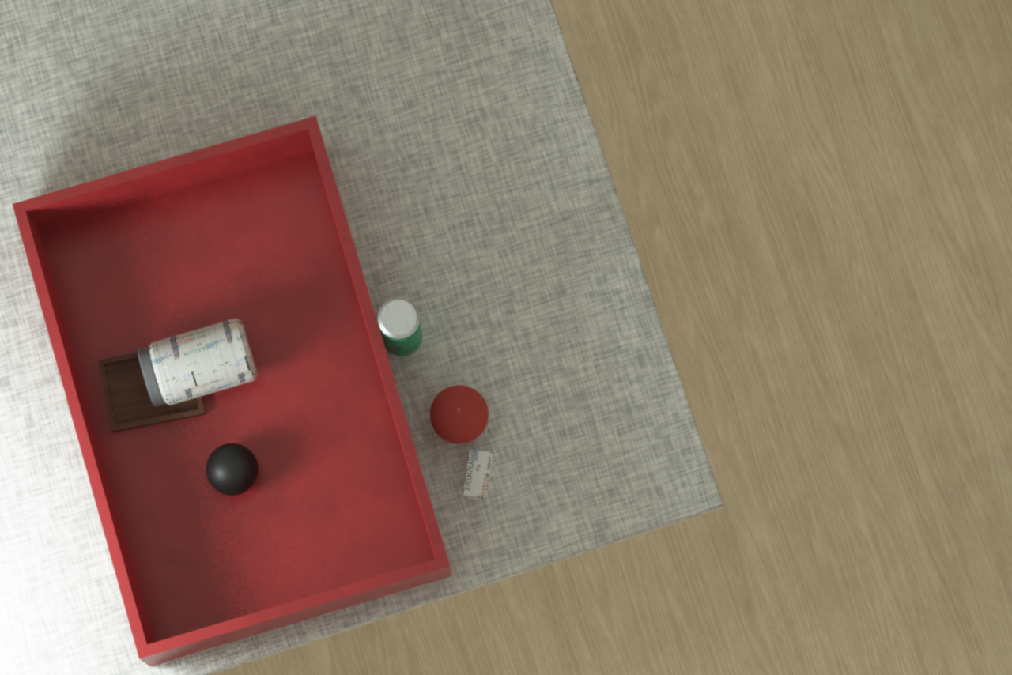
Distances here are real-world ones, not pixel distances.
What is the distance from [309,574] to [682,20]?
4.152 ft

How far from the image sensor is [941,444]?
4791mm

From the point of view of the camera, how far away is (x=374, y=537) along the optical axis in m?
4.079

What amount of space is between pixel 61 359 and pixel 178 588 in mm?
331

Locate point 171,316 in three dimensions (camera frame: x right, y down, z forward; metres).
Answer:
(-0.432, -0.027, 4.130)

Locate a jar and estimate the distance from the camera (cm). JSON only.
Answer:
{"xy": [198, 363], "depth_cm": 403.2}

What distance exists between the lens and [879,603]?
4.747 m

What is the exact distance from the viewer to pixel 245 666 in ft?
15.516

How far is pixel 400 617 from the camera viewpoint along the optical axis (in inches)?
186.72

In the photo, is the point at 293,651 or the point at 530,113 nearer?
the point at 530,113

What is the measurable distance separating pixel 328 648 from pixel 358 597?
2.467 feet

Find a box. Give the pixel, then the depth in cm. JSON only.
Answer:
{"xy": [477, 474], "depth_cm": 407.2}

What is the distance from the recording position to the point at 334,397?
13.489ft

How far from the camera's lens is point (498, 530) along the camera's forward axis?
13.397 feet

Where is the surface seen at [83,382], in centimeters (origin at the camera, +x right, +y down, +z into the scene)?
(-54.5, 5.9, 411.4)

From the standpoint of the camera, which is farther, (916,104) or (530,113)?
(916,104)

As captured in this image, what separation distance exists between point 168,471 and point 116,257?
11.42 inches

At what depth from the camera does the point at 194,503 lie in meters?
4.086
